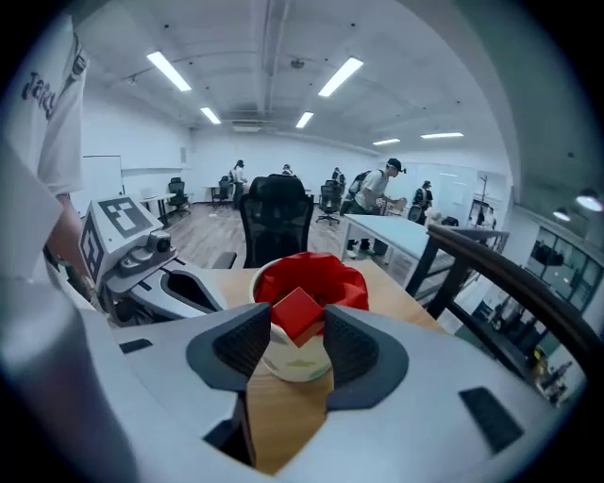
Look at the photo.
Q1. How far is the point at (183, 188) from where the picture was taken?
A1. 3646 mm

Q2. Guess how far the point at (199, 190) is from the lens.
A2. 4539 mm

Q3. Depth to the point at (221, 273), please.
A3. 504 mm

